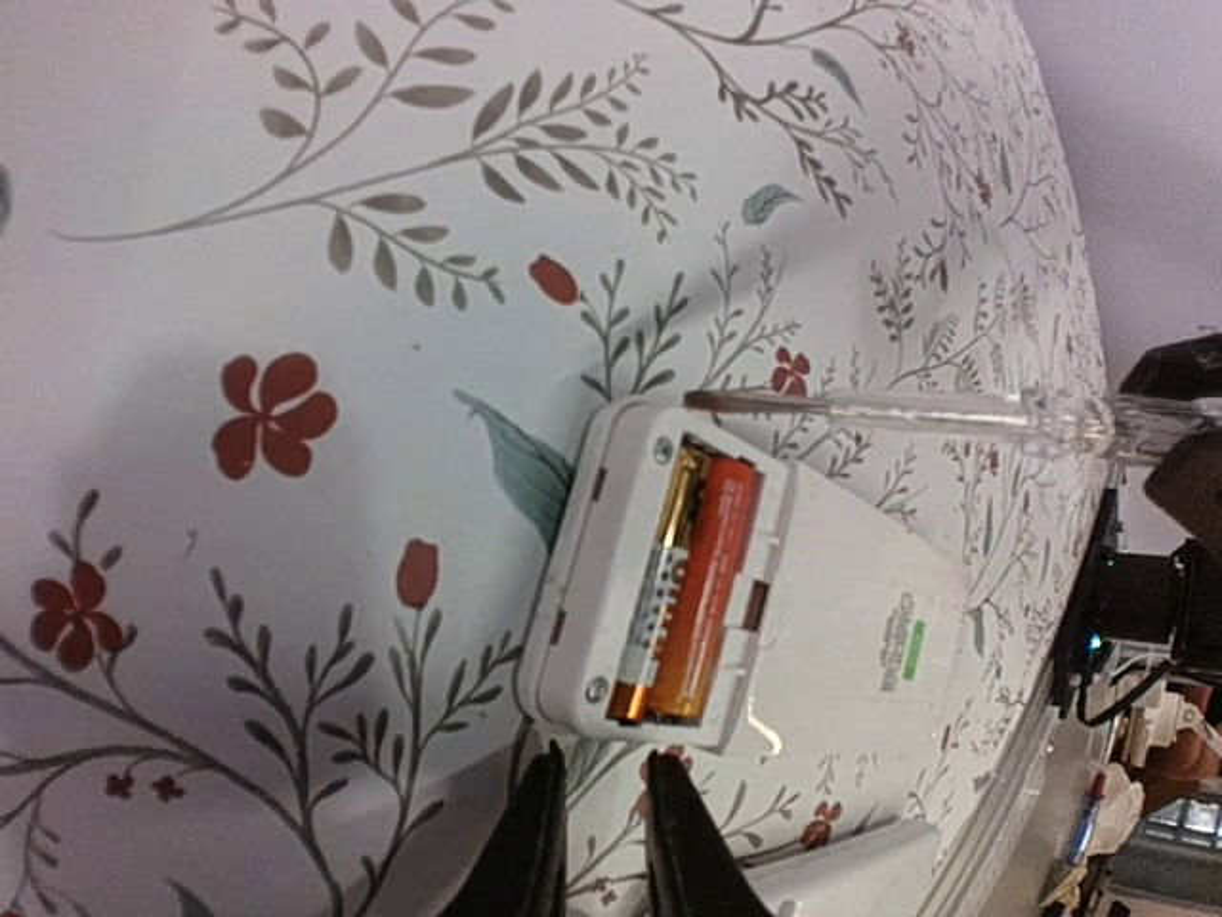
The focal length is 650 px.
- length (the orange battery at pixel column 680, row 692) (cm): 4.3
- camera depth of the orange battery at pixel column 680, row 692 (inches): 3.8
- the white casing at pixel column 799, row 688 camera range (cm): 11.4
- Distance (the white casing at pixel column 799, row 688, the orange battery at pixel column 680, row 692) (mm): 31
